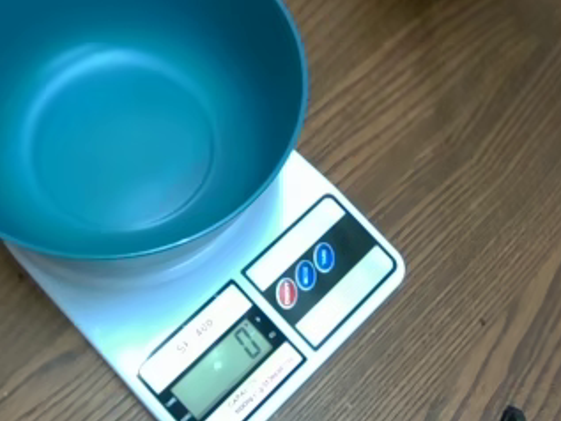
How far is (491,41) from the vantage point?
1.341 feet

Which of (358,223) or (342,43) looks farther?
(342,43)

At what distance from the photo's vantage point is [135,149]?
29.7cm

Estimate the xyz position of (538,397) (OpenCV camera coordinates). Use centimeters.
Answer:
(13.6, 9.9, 31.4)

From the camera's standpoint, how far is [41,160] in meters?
0.283

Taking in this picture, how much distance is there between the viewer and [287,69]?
0.263m

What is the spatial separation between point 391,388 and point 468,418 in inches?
1.64

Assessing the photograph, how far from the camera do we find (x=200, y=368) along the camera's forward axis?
27.5cm

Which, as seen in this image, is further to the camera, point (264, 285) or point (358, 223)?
point (358, 223)

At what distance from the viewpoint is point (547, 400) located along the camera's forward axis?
12.34 inches

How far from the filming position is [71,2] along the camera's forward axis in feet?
0.946

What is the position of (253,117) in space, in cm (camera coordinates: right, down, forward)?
(-1.4, -4.6, 29.1)

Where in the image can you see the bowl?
(243, 177)

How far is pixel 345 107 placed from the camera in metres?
0.371

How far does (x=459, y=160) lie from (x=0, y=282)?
277 mm

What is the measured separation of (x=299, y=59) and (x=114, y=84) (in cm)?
11.2

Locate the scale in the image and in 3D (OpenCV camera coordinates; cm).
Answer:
[331, 266], at (2.6, 3.0, 30.7)

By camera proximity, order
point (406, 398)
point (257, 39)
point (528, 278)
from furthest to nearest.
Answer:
point (528, 278) → point (406, 398) → point (257, 39)

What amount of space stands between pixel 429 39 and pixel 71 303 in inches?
11.25
